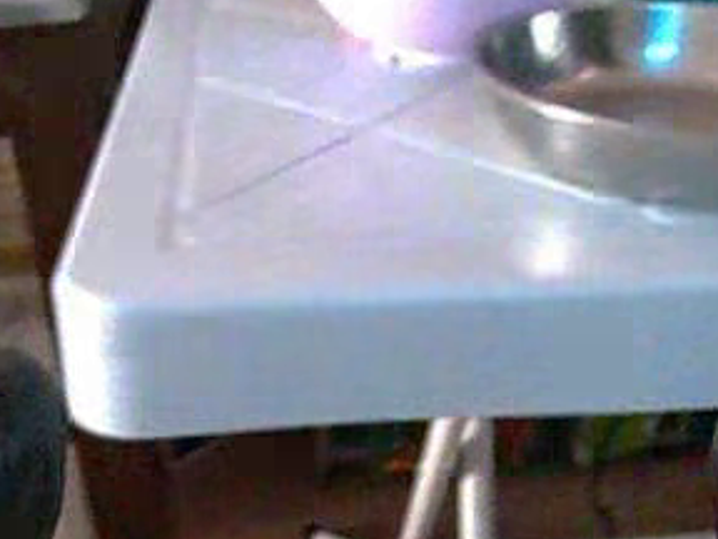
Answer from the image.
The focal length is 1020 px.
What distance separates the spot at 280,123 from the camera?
Close to 37.6 cm.

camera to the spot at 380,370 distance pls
25.9 cm, roughly.

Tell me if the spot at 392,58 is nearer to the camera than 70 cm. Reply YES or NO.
YES

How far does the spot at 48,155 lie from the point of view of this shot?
The spot at 48,155 sits about 66.9 cm away.

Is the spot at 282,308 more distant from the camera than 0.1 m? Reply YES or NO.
YES

